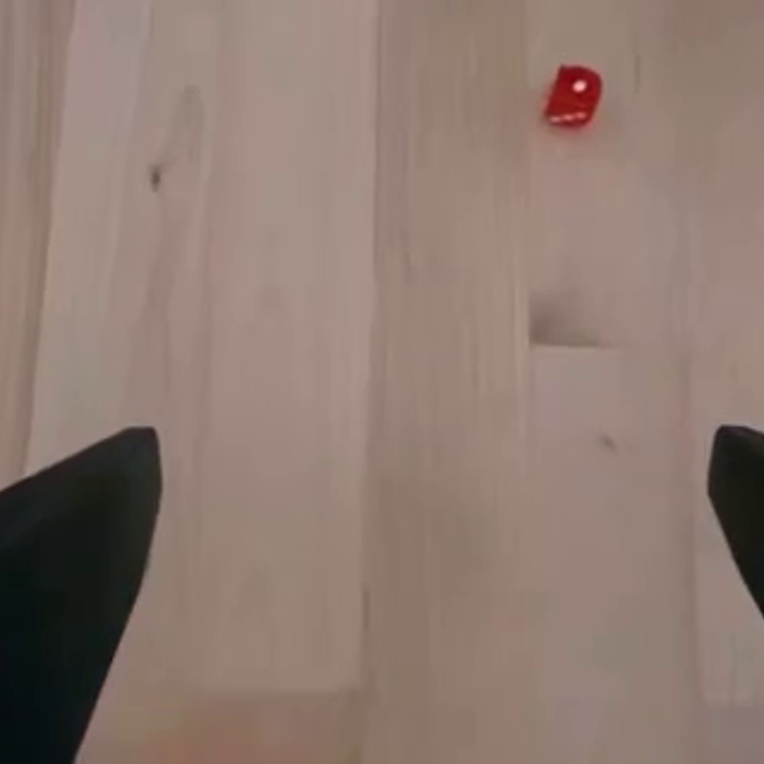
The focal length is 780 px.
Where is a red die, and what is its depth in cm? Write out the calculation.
Position in the image: (580, 85)
Edges: (565, 126), (584, 67)
Apparent size = sqrt((584 - 565)^2 + (126 - 67)^2) = 62 px
Real size ≈ 1.8 cm
Distance from the camera = focal length * real size / apparent size = 780 * 1.8 / 62 = 22.6 cm
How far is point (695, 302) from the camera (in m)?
0.23
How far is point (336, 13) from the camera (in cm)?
24.6
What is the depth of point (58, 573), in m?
0.08
